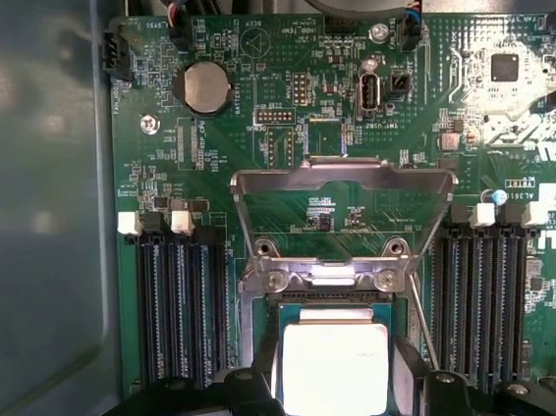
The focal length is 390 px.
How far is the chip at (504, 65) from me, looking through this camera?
About 0.156 meters.
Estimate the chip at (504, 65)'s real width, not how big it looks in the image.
About 0.011 meters.
